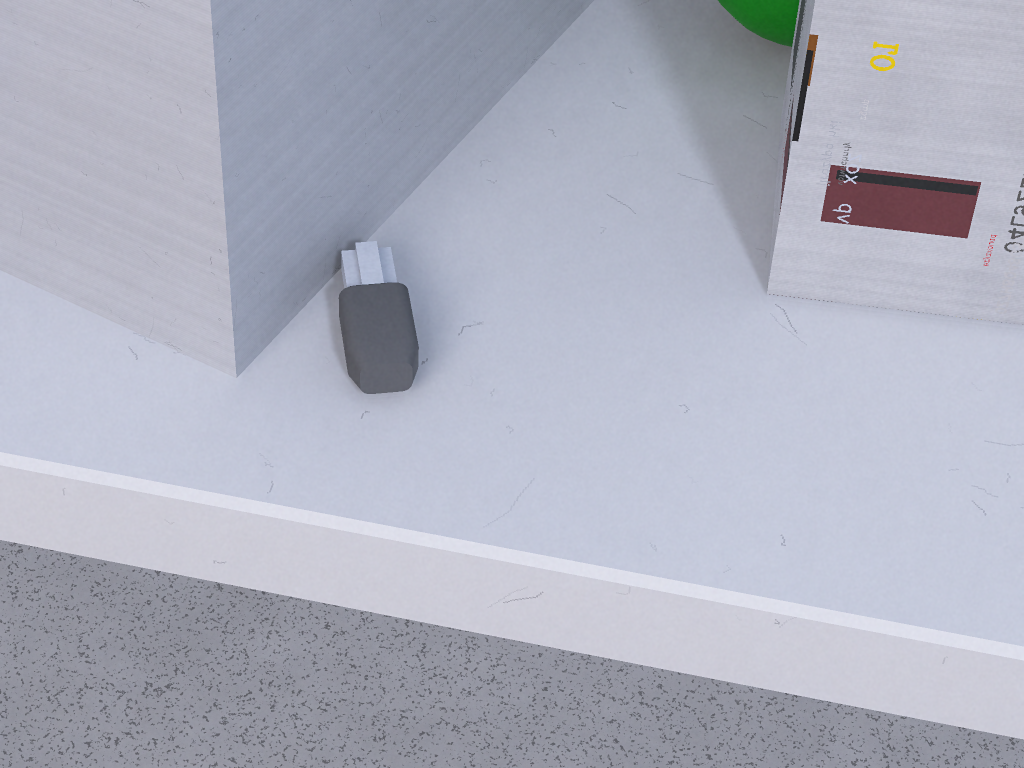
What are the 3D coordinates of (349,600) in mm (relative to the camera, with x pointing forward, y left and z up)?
(497, 36, -48)

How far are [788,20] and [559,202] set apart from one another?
0.253 feet

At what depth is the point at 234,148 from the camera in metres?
0.465

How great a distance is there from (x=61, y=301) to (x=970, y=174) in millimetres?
209

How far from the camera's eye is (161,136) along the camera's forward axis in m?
0.467

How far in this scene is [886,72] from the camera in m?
0.483

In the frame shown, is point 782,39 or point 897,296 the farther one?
point 782,39

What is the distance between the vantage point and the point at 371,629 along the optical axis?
1.360 m

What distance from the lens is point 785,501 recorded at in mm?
488

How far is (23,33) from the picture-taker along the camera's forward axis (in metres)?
0.469

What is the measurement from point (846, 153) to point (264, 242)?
0.427ft

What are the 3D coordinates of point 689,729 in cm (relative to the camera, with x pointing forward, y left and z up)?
(131.8, -10.4, -20.2)

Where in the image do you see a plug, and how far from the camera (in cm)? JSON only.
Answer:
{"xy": [376, 321], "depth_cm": 50.4}

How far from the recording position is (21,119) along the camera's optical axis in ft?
1.601

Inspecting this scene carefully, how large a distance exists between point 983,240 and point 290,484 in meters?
0.166

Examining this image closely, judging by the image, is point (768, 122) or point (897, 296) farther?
point (768, 122)

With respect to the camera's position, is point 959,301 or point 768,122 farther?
point 768,122

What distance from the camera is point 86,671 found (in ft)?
4.363
